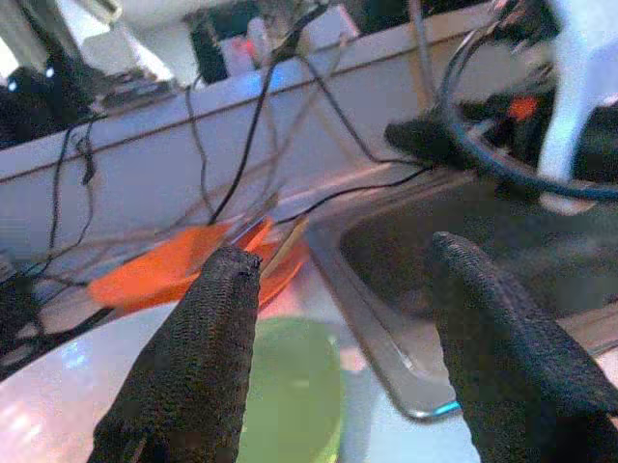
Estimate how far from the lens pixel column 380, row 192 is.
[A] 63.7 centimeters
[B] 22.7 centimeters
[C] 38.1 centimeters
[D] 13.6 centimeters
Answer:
A
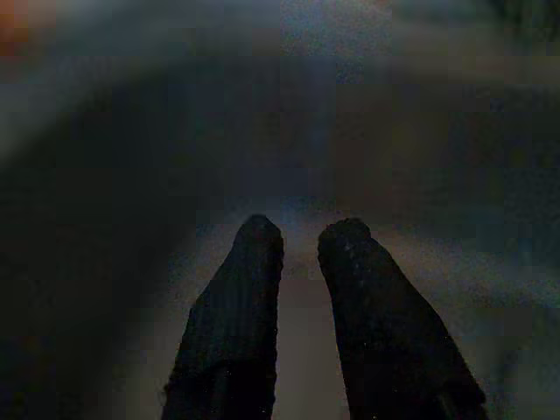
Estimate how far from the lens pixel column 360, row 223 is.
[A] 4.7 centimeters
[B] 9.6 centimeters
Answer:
B
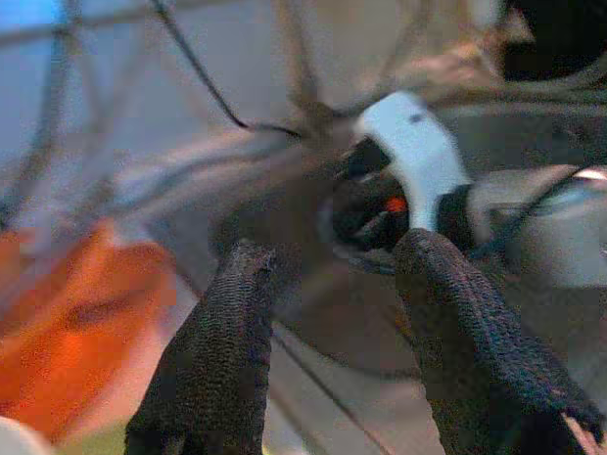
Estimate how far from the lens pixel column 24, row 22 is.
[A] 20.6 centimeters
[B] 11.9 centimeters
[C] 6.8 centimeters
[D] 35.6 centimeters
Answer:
D
